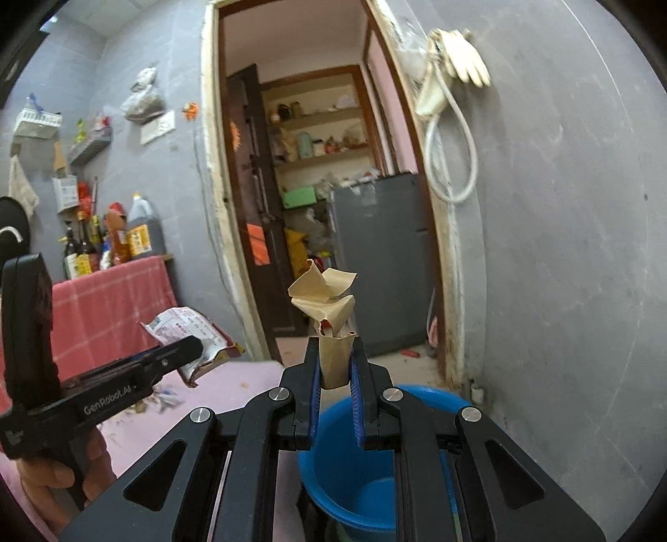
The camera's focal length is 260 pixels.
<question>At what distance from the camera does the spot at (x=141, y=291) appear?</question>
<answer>59.8 cm, roughly.</answer>
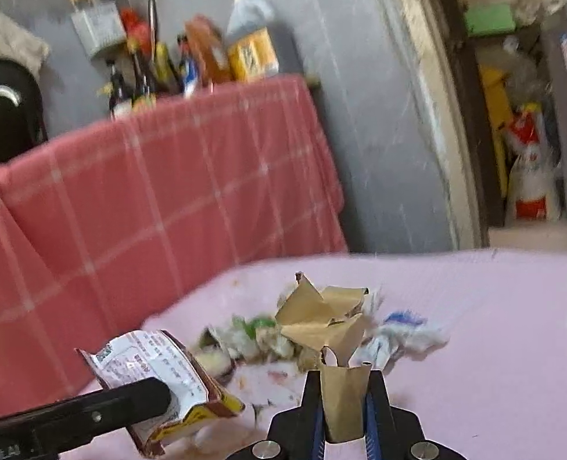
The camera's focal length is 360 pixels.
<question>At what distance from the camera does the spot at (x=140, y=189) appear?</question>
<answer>39.5 cm, roughly.</answer>
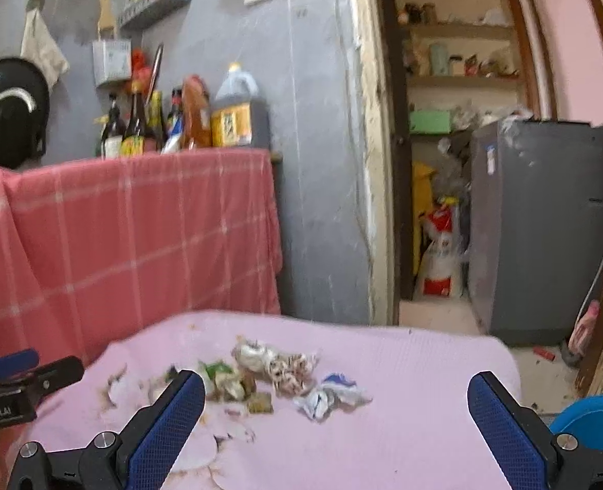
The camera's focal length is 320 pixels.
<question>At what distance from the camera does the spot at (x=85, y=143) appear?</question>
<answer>73.7 cm, roughly.</answer>
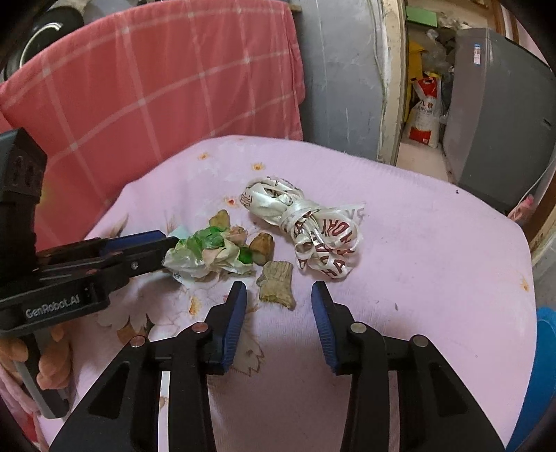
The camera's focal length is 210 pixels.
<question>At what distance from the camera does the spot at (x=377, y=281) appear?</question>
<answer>11.1 cm, roughly.</answer>
